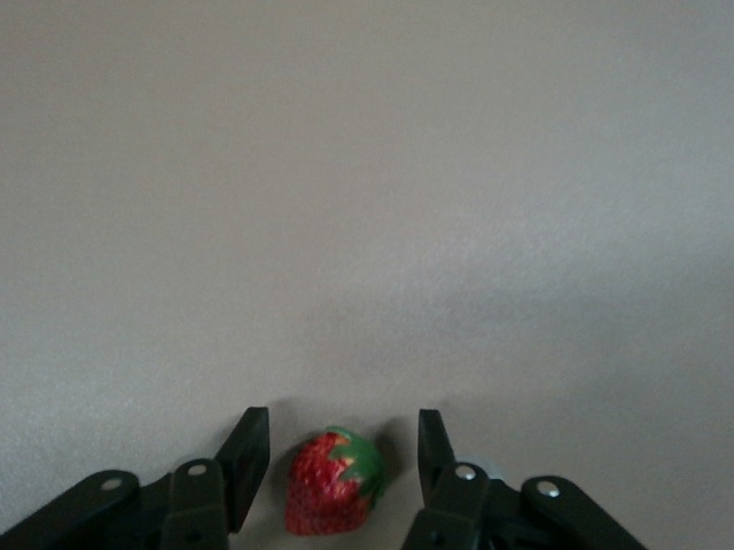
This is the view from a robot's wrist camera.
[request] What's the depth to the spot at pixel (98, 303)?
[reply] Roughly 162 mm
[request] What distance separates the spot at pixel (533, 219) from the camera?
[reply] Roughly 193 mm
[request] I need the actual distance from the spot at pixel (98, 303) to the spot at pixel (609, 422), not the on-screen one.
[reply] Roughly 204 mm
